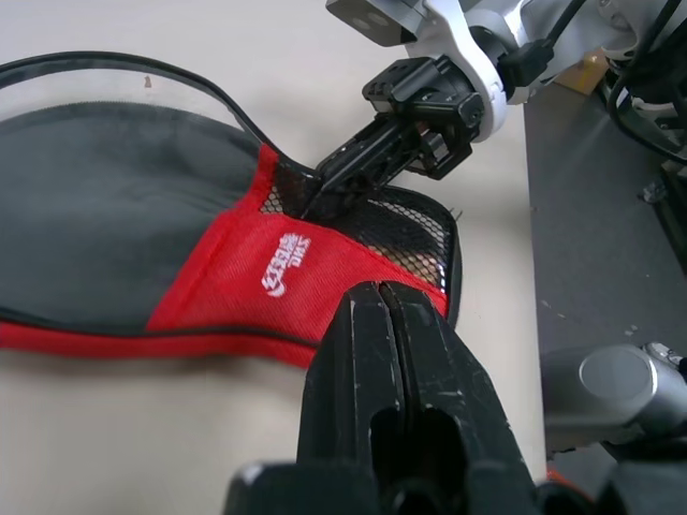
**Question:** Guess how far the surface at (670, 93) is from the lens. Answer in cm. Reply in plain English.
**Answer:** Its depth is about 24.9 centimeters.

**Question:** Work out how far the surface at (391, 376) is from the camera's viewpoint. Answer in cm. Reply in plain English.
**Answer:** The camera is 6.3 centimeters from the surface at (391, 376).

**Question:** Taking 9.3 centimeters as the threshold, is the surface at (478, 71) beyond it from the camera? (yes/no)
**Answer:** yes

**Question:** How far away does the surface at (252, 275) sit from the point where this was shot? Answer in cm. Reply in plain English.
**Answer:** 20.1 centimeters, roughly.

